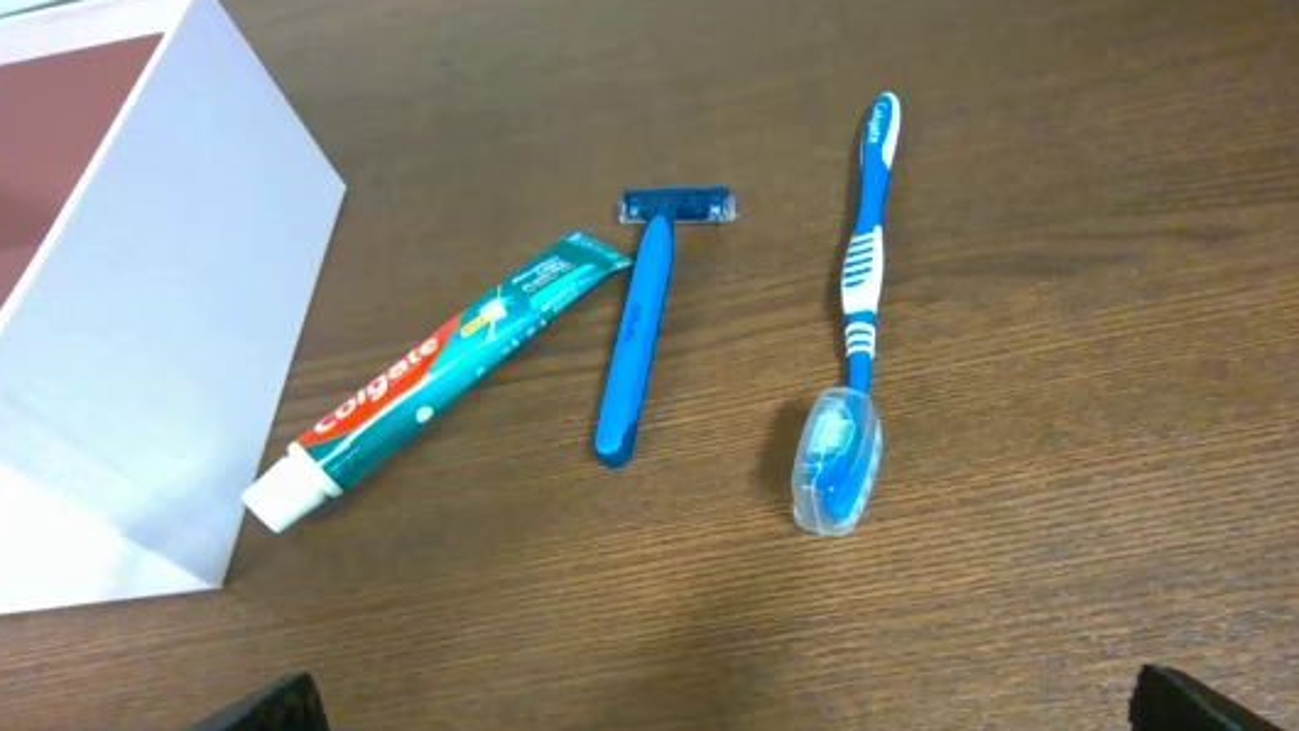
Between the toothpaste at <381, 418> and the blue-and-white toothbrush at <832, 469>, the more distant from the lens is the toothpaste.
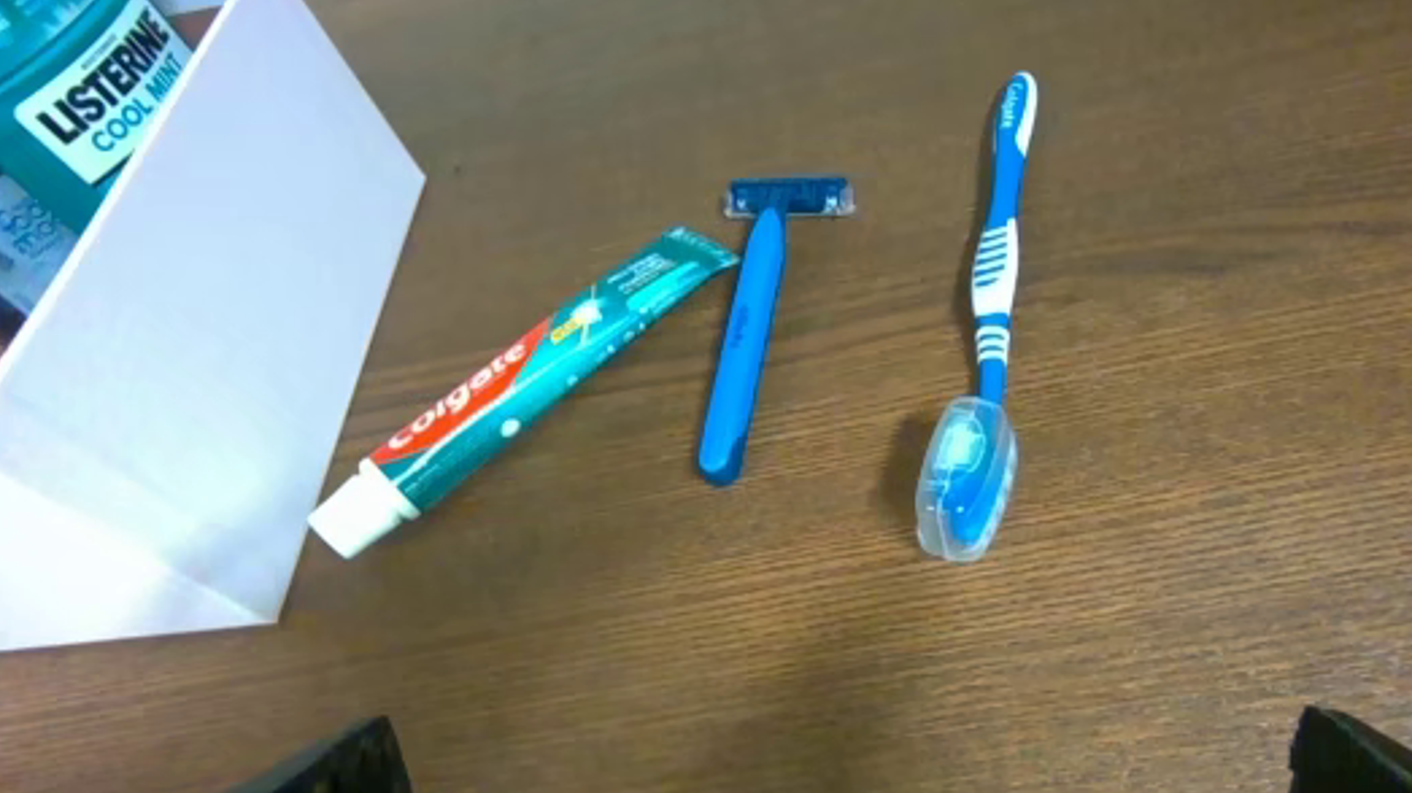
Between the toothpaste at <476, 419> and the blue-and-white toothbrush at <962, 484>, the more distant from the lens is the toothpaste.
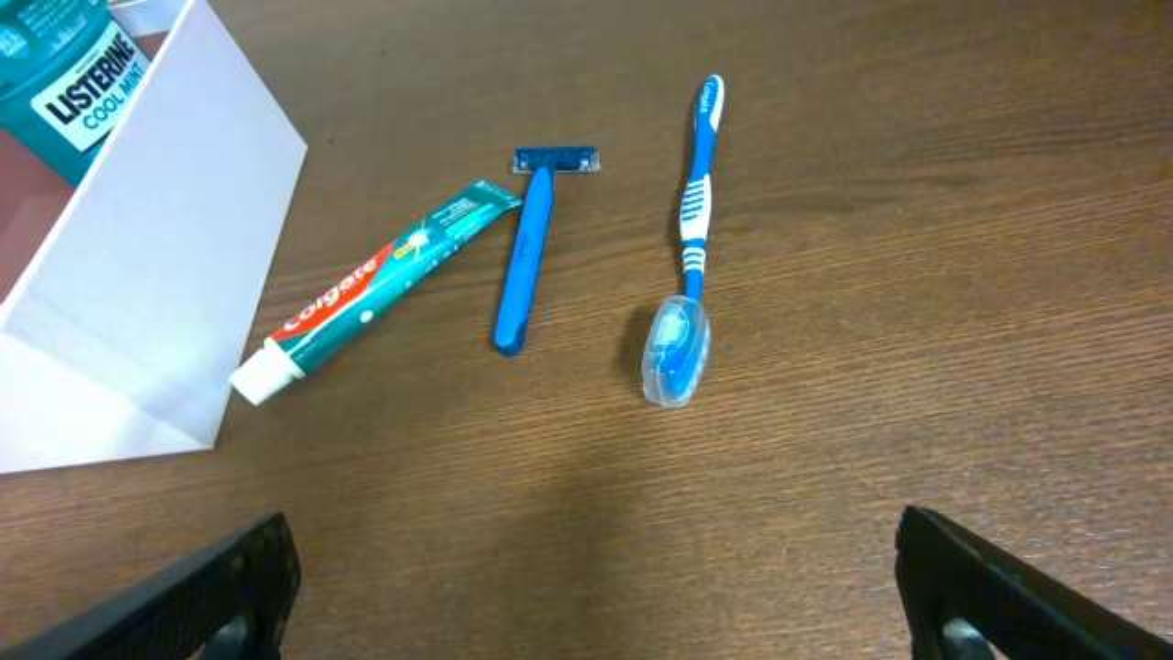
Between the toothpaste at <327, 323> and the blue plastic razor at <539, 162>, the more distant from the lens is the blue plastic razor.
